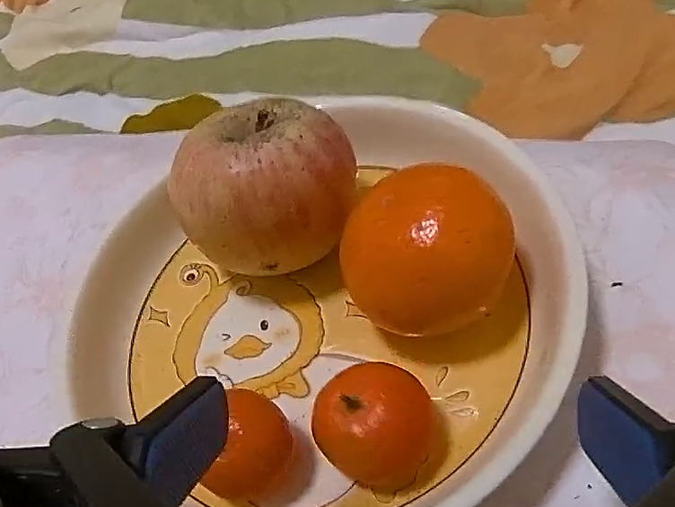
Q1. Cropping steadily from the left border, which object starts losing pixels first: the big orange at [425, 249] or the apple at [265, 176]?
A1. The apple

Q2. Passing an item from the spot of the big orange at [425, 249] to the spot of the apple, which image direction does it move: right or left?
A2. Left

